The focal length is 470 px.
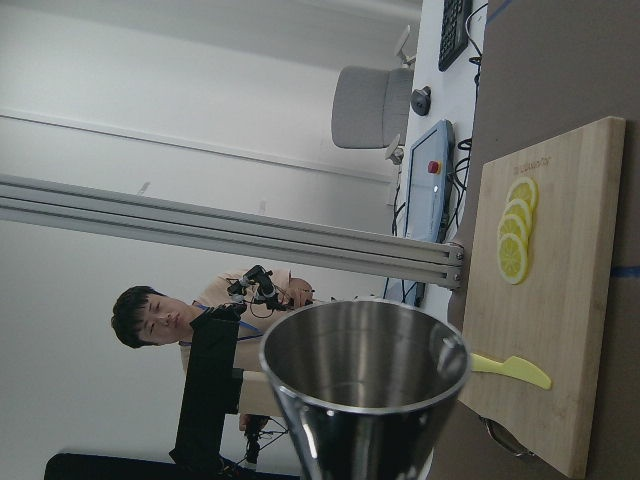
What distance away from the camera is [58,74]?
8.180 feet

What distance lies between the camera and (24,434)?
92.36 inches

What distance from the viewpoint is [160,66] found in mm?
2583

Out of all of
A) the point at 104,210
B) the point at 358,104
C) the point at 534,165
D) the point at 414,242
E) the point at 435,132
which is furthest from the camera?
the point at 358,104

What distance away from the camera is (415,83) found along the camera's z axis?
4.735ft

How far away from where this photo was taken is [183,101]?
258.9 cm

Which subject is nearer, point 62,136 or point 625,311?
point 625,311

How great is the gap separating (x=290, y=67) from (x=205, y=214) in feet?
7.459

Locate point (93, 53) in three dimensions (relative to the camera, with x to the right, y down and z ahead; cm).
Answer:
(-123.8, -103.2, 253.0)

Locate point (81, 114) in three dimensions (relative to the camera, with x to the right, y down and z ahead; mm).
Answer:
(-1286, -690, 2498)

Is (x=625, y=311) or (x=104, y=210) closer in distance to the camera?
(x=625, y=311)

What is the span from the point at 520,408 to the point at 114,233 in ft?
1.789

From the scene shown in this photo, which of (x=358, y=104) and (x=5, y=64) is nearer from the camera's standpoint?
(x=358, y=104)

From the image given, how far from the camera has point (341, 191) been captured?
8.850 feet

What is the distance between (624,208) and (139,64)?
2.674 m

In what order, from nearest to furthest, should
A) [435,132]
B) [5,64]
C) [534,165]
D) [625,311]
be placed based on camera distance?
[625,311] → [534,165] → [435,132] → [5,64]

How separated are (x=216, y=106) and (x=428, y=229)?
1.902 m

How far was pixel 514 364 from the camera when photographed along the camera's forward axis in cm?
50.6

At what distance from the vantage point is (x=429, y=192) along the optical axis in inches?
43.66

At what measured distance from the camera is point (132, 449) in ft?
7.895

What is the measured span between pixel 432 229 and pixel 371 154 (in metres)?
1.755

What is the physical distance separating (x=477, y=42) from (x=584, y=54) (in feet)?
1.999

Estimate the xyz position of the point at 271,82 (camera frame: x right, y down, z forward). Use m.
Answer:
(-0.283, -0.923, 2.680)
